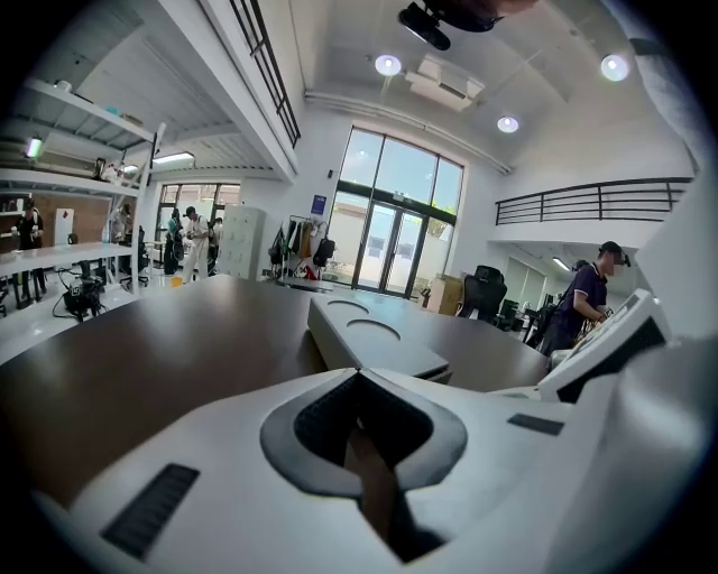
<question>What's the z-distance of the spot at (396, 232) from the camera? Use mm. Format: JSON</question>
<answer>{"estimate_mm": 4685}</answer>
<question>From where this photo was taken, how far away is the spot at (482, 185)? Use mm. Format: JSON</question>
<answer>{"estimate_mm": 4267}</answer>
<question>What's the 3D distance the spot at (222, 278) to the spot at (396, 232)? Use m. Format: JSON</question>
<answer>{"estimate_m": 4.729}</answer>
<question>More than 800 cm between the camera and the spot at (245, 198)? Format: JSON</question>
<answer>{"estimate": false}</answer>
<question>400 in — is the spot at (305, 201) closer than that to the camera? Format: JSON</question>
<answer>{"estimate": true}</answer>
